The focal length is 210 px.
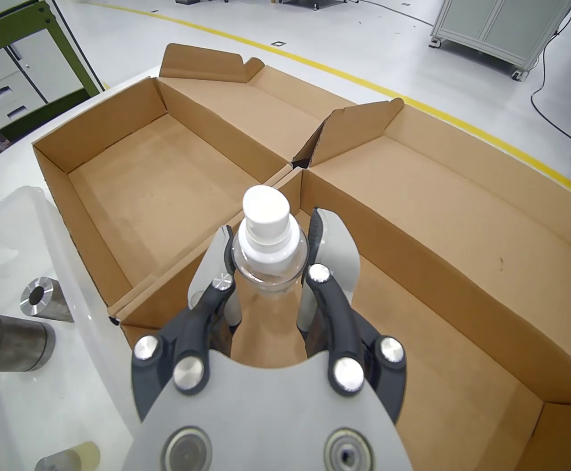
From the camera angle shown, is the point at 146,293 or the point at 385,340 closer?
the point at 385,340

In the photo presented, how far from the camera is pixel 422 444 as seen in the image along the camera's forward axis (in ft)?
0.510

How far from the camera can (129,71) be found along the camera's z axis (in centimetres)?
177.8

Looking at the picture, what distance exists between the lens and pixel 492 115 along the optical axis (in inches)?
50.13

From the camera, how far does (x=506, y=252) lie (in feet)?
0.609

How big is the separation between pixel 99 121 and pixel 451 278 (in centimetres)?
50.1

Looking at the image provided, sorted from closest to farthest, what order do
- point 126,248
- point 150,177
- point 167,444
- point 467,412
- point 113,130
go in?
1. point 167,444
2. point 467,412
3. point 126,248
4. point 150,177
5. point 113,130

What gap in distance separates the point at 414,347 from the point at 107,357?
244 mm

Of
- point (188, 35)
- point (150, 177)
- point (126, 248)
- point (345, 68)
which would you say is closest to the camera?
point (126, 248)

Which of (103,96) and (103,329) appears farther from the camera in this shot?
(103,96)

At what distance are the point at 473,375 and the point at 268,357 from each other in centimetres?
19.1

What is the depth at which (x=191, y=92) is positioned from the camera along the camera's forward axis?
0.313m

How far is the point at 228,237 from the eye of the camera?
11.3 centimetres

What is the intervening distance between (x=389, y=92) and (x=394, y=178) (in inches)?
63.40

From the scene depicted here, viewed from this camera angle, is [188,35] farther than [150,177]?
Yes

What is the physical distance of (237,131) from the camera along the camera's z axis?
26.1cm

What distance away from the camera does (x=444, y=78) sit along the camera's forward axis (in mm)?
1511

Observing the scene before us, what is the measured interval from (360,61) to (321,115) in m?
1.809

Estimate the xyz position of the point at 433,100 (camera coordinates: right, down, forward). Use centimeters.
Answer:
(105.2, -86.3, 137.0)

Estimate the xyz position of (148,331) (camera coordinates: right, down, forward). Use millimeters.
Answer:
(-115, 92, 183)

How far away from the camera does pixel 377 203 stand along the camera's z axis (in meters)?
0.197

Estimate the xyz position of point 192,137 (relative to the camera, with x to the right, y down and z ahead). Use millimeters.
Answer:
(-146, -149, 351)

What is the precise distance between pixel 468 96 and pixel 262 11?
2.530m
